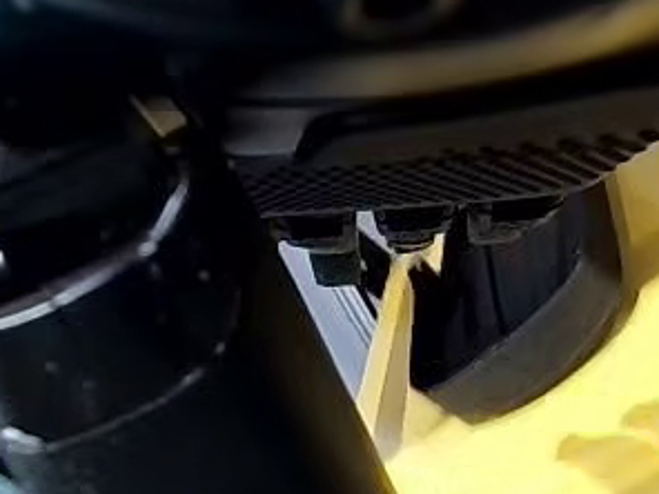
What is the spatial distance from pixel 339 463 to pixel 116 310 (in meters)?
0.023

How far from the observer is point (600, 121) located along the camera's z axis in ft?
0.224

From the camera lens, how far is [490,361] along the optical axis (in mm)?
327

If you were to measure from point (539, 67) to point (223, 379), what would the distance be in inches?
1.47

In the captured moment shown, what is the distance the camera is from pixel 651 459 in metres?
0.233

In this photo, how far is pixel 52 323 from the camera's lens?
0.160 feet

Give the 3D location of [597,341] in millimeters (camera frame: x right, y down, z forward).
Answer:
(126, 44, 312)

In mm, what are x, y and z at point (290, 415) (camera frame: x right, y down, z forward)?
(-3, 14, 54)

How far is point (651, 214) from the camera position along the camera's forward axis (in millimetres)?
341

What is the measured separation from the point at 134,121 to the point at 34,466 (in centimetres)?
2.9

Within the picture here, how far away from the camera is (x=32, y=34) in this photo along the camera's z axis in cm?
5.3

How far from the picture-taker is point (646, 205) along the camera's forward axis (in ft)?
1.149

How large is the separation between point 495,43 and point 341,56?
0.012 metres

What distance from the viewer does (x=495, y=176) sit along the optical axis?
0.257 ft

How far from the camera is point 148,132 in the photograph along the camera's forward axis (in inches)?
2.21

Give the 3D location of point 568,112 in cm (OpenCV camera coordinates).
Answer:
(2.2, -1.2, 6.5)

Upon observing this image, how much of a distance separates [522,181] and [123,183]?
0.046 m
